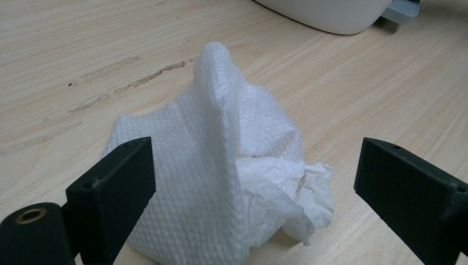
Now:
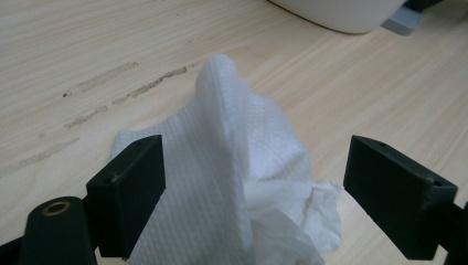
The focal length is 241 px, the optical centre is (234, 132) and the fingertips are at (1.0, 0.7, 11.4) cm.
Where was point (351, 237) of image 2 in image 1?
[345, 218]
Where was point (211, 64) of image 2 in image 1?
[206, 49]
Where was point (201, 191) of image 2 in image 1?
[196, 163]
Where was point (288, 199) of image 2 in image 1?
[281, 176]
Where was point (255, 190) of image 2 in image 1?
[248, 166]
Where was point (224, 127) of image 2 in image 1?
[219, 108]
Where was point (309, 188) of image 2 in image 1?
[302, 168]
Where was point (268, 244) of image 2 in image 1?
[260, 211]
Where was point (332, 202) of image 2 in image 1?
[324, 181]
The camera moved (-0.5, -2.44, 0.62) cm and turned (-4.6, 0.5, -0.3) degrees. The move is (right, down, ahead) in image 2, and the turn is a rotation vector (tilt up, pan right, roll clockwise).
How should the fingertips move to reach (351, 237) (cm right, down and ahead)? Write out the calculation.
Match in image 1: (345, 218)
Lens distortion: small
With the camera's turn undone = (345, 218) rotated by (4.6, -0.5, 0.3) degrees = (339, 197)
Parallax in y = 197 - 237 = -40 px
Pixels from centre = 197 - 132 = 65 px
Depth = (focal length * move down - pixels from centre * move ahead) / parallax = (241 * (-2.44) - 65 * 0.62) / (-40) = (-588.04 - 40.3) / (-40) = -628.34 / (-40) = 15.7 cm
Right of the camera = (x - centre x) * depth / focal length = (351 - 234) * 15.7 / 241 = 7.6 cm
Down from the camera = (y - centre y) * depth / focal length = (237 - 132) * 15.7 / 241 = 6.8 cm
Offset = (right, down, depth) - fingertips = (7.6, 6.8, 15.7) - (1.0, 0.7, 11.4) = (6.6, 6.1, 4.3) cm
Is that point where the fingertips would close? no
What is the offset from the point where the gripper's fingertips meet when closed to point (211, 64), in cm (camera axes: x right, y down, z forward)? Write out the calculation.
Match in image 1: (206, 49)
Lens distortion: small
With the camera's turn undone = (206, 49) rotated by (4.6, -0.5, 0.3) degrees = (203, 26)
Parallax in y = 26 - 64 = -38 px
Pixels from centre = 26 - 132 = -106 px
Depth = (focal length * move down - pixels from centre * move ahead) / parallax = (241 * (-2.44) - (-106) * 0.62) / (-38) = (-588.04 - (-65.72)) / (-38) = -522.32 / (-38) = 13.7 cm
Right of the camera = (x - centre x) * depth / focal length = (211 - 234) * 13.7 / 241 = -1.3 cm
Down from the camera = (y - centre y) * depth / focal length = (64 - 132) * 13.7 / 241 = -3.9 cm
Offset = (right, down, depth) - fingertips = (-1.3, -3.9, 13.7) - (1.0, 0.7, 11.4) = (-2.3, -4.6, 2.3) cm
Is that point where the fingertips would close? no
